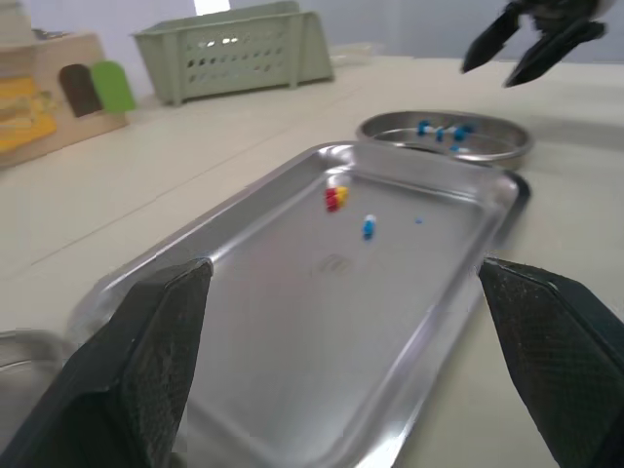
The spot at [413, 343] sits 21.1cm from the camera.
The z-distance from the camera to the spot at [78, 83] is 53.8cm.
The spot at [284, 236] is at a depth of 30.9cm.
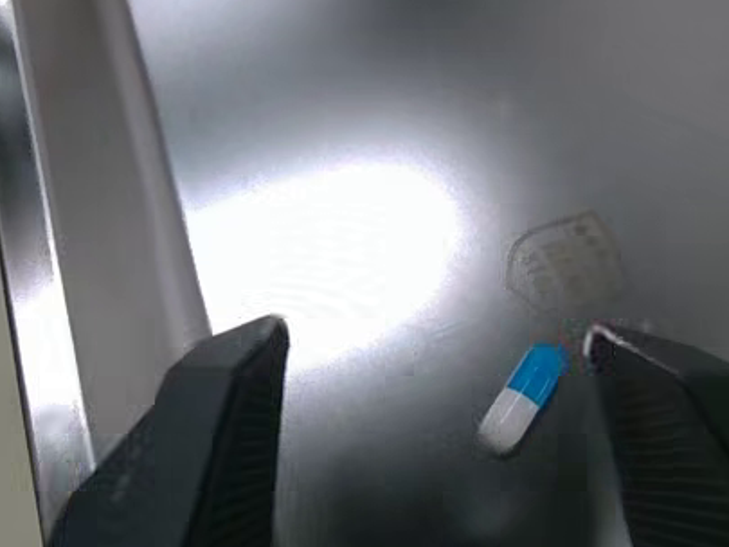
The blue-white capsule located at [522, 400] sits 12.7cm from the camera.
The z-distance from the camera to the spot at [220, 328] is 13.9cm.
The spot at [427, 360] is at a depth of 13.2cm.
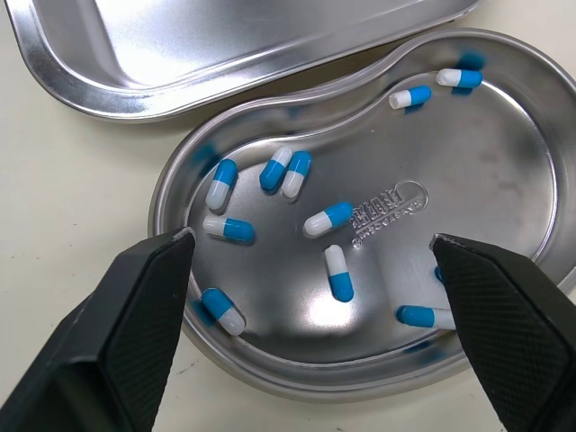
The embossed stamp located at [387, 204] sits 14.7cm from the camera.
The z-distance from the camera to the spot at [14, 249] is 14.0cm.
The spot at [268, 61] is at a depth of 13.5cm.
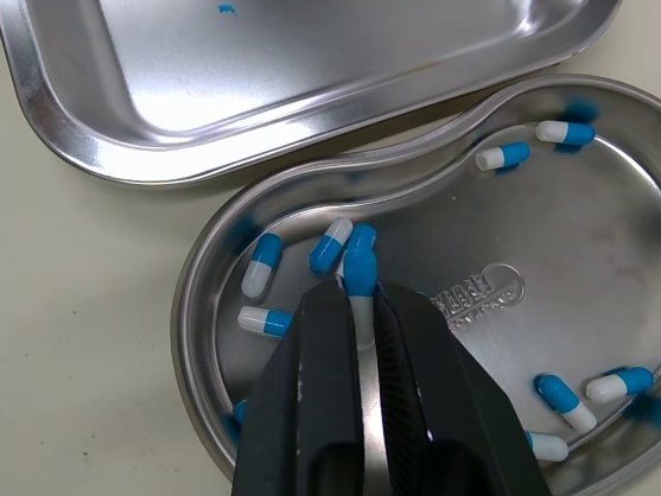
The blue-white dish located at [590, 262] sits 15.8cm from the camera.
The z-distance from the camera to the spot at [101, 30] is 17.5cm.
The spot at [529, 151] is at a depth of 16.3cm.
